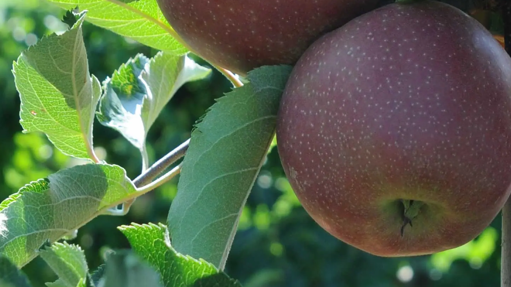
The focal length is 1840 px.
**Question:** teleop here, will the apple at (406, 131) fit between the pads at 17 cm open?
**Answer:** Yes

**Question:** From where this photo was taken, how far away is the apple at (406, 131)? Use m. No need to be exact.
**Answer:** 0.60 m

